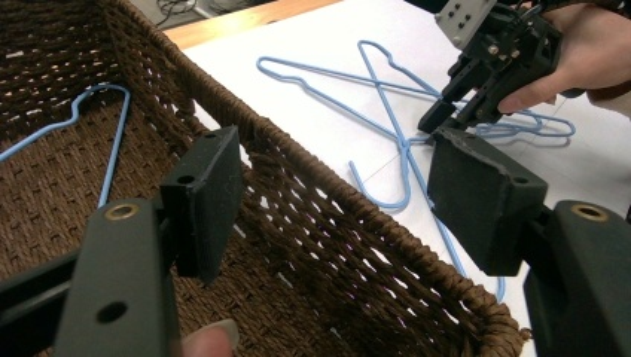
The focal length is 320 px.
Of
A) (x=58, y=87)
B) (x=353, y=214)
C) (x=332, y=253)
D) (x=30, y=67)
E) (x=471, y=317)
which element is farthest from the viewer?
(x=58, y=87)

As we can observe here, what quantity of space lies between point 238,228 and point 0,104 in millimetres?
237

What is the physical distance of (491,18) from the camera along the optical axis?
0.801 feet

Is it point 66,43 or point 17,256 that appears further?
point 66,43

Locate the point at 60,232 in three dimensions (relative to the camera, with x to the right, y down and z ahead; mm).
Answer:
(-186, 39, 233)

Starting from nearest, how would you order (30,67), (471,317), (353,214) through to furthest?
(471,317)
(353,214)
(30,67)

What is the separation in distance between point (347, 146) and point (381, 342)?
0.202 m

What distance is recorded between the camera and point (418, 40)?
517 mm

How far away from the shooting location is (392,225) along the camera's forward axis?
134 millimetres

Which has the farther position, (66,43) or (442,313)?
(66,43)

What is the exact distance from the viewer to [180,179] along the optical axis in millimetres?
80

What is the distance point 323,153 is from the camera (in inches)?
12.78

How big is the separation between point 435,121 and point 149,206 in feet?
1.073

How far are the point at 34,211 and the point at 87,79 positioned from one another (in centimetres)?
14.2

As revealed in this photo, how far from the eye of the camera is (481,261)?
88 mm

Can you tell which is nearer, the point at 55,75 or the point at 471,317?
the point at 471,317

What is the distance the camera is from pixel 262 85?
1.274ft

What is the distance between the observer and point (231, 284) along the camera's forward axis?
0.736 ft

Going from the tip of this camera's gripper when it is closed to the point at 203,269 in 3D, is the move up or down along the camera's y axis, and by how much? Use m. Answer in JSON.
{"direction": "down", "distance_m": 0.029}

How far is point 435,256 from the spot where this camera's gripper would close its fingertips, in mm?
58

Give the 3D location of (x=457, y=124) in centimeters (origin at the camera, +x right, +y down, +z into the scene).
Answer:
(13.8, -5.3, 31.3)

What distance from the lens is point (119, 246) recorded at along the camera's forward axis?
0.209ft

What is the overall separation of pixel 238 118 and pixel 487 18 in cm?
20.5

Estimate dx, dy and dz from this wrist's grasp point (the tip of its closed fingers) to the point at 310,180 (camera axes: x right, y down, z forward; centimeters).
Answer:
(-0.7, 0.6, 5.5)

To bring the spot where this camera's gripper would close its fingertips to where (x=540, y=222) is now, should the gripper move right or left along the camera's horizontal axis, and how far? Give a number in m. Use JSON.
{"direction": "right", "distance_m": 0.052}

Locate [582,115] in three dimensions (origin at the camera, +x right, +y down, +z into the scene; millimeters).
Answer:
(358, -85, 430)

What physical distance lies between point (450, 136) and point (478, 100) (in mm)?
220
